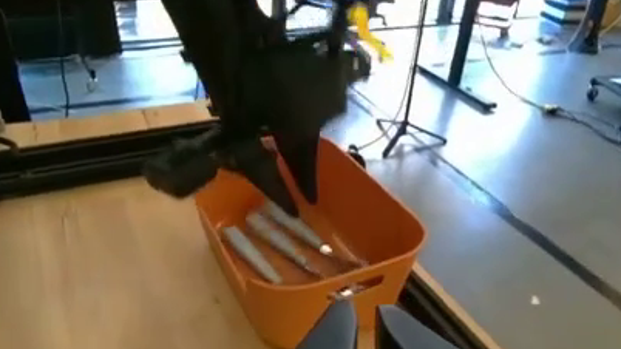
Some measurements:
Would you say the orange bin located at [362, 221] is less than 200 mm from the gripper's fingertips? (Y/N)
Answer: N
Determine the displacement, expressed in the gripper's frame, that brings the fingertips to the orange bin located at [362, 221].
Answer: 19 mm right / 90 mm down / 332 mm forward
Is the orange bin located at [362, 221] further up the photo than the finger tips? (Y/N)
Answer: Y
